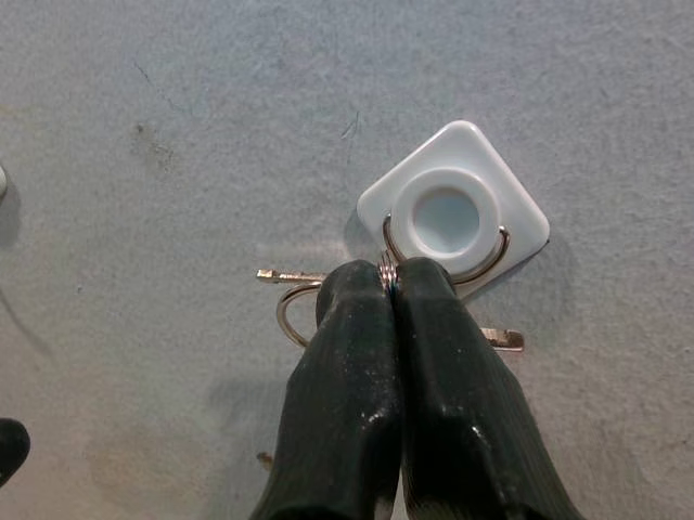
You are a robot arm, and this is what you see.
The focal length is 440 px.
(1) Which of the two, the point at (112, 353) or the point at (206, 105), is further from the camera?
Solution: The point at (112, 353)
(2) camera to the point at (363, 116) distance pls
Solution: 12.7 centimeters
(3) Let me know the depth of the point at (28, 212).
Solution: 19.0 centimeters
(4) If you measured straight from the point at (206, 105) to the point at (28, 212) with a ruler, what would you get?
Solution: 10.6 centimeters
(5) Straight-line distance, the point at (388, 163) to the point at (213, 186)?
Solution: 6.4 centimeters
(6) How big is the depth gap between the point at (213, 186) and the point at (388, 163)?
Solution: 2.6 centimeters
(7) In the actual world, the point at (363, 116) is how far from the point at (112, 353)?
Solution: 14.6 centimeters
